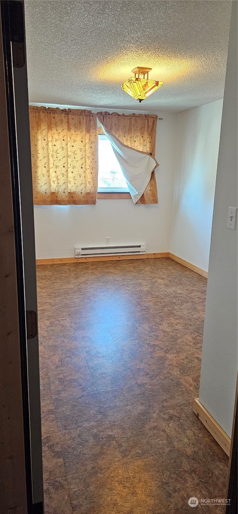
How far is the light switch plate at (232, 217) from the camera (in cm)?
164.2
